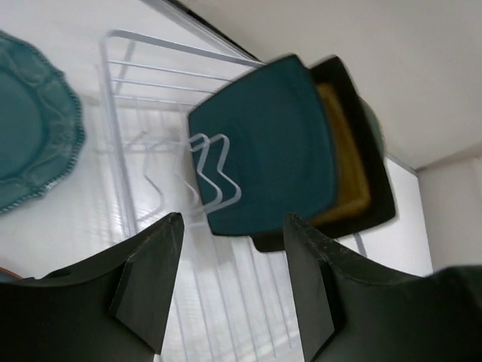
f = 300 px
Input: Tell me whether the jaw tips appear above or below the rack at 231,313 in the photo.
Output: above
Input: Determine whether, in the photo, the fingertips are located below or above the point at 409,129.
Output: below
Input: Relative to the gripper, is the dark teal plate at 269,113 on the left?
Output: no
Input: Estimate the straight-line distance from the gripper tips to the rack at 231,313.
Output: 283 mm
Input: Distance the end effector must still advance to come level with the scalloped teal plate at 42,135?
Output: 153 mm
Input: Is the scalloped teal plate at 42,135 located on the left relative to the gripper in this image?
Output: yes
